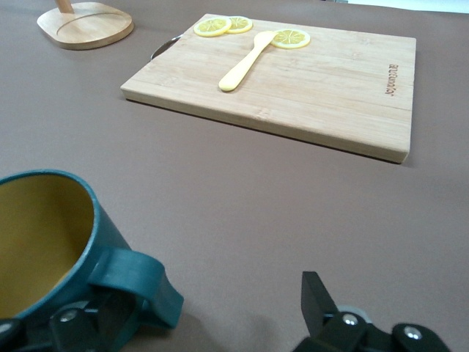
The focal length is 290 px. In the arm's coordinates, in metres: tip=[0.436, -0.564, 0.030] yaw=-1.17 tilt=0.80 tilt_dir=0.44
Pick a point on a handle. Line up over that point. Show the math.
Handle: pixel (140, 281)
Going straight down, the gripper lands at: (224, 306)
Gap right in the image ≈ -0.029 m
Gap up in the image ≈ -0.014 m, ignoring height (the point only appears above the landing spot because of the viewpoint)
Image right, in the arm's axes = (cos(yaw), sin(yaw)) = (cos(-1.17), sin(-1.17)) = (0.390, -0.921)
Image up, in the arm's axes = (-sin(yaw), cos(yaw)) = (0.921, 0.390)
Move = gap right · image right + gap up · image up = -0.029 · (0.390, -0.921) + (-0.014) · (0.921, 0.390) = (-0.024, 0.021) m
New position = tip + move = (0.436, -0.564) + (-0.024, 0.021) = (0.412, -0.543) m
Length of the move = √((-0.024)² + 0.021²) = 0.032 m
Lined up before the move (within 0.02 m)? 0.032 ≥ 0.02, so no
